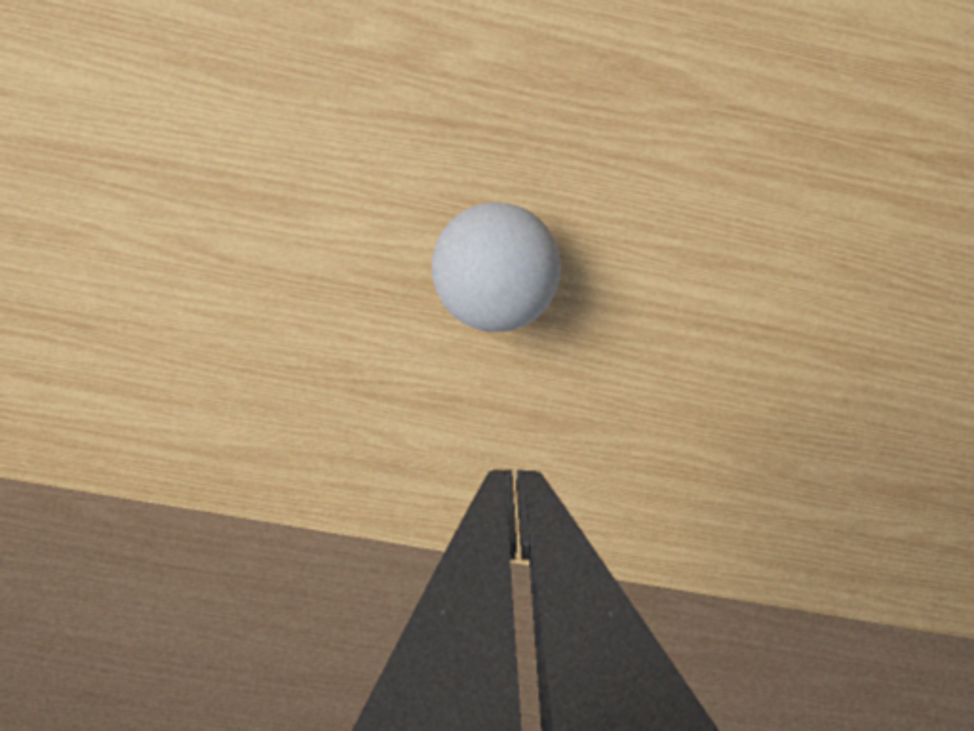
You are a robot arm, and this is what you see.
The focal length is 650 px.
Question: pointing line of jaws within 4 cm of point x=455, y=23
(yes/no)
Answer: no

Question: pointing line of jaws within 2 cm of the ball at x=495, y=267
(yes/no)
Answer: yes

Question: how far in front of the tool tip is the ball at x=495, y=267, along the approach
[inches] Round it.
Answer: roughly 6 in

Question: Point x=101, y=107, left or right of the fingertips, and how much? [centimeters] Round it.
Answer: 18 cm left

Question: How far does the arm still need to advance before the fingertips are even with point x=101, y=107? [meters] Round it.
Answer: roughly 0.21 m

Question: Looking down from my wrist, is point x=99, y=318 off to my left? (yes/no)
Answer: yes

